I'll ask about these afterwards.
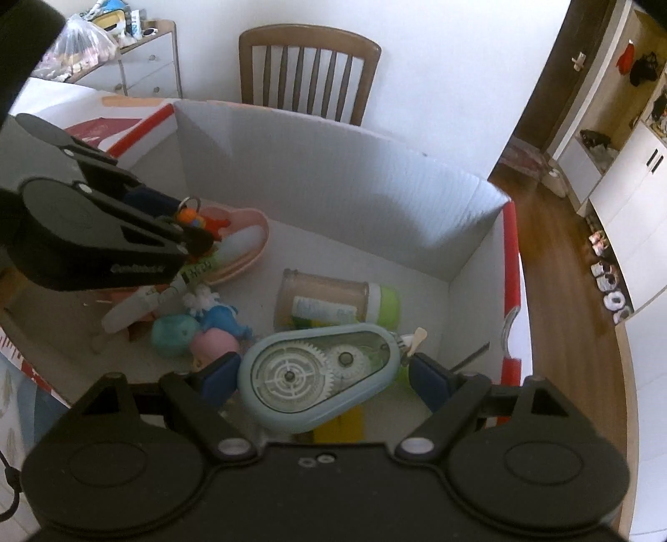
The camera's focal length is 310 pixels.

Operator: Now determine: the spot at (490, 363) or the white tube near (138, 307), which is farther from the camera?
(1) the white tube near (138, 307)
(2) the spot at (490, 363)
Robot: 1
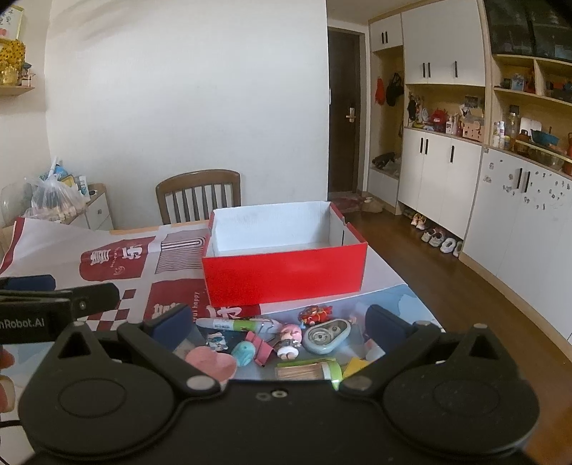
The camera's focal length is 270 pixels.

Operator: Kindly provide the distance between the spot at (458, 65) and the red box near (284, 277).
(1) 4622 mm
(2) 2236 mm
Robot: 2
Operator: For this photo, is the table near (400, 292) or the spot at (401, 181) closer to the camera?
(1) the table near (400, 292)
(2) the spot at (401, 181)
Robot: 1
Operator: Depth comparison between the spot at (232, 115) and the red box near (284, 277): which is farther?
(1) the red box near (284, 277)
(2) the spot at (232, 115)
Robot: 2
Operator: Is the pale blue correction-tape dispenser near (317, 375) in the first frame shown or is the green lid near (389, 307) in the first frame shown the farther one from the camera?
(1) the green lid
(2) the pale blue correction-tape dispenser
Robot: 1
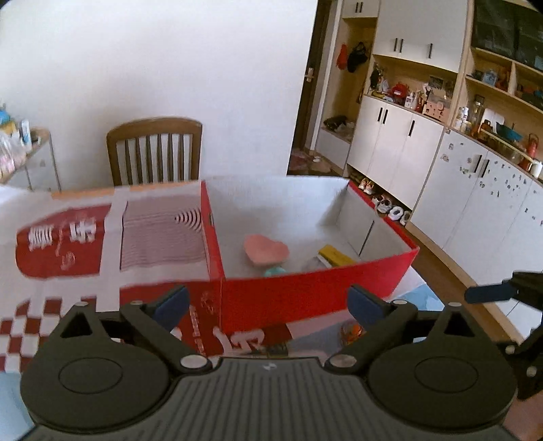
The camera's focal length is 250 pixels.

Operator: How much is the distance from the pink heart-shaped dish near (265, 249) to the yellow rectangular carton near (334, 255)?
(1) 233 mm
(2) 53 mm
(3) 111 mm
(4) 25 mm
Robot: 3
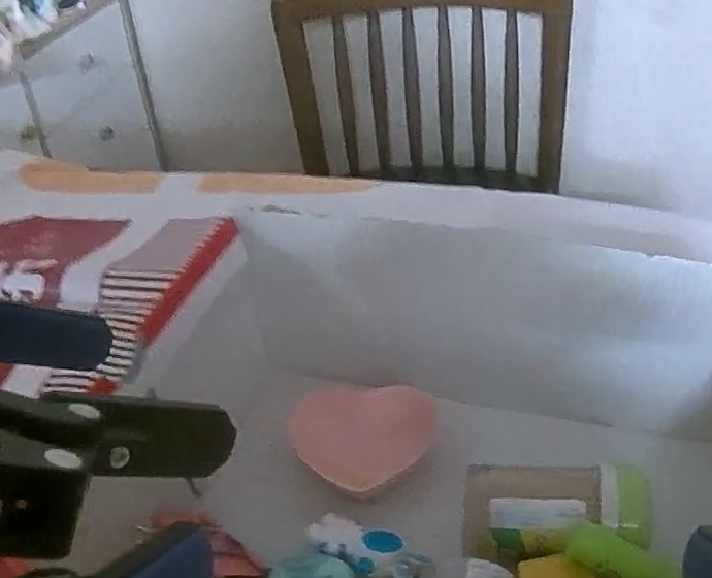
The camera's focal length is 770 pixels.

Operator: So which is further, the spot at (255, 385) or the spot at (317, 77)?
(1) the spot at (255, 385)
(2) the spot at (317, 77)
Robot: 2
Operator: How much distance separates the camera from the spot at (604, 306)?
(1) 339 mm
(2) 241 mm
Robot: 1
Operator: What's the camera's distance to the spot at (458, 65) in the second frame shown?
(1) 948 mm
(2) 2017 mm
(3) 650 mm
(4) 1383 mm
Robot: 4
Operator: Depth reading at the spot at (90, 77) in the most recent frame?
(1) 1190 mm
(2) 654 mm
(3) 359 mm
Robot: 1
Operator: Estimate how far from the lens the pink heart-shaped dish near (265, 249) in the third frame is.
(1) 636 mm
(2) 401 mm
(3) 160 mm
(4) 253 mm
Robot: 2
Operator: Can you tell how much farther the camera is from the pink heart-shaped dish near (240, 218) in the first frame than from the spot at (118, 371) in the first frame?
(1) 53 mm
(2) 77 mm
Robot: 1
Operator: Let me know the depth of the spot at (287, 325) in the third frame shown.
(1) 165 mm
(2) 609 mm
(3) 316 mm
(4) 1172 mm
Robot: 3
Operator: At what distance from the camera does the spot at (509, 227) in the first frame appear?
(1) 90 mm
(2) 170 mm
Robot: 2
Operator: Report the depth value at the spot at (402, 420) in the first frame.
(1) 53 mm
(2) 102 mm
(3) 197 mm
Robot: 3
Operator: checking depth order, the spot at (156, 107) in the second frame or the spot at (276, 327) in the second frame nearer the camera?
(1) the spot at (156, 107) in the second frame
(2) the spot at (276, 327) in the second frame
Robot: 2
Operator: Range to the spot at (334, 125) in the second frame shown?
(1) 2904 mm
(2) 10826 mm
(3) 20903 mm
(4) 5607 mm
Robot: 1
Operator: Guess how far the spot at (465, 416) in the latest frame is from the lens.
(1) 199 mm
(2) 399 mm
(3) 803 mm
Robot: 2
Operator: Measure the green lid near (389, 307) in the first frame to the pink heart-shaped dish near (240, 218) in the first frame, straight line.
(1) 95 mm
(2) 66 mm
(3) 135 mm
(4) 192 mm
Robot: 3
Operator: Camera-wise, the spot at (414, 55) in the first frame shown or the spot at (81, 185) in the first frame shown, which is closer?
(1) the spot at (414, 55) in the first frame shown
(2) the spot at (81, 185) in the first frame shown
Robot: 2
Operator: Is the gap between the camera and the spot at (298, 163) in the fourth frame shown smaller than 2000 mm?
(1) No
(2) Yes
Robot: 2
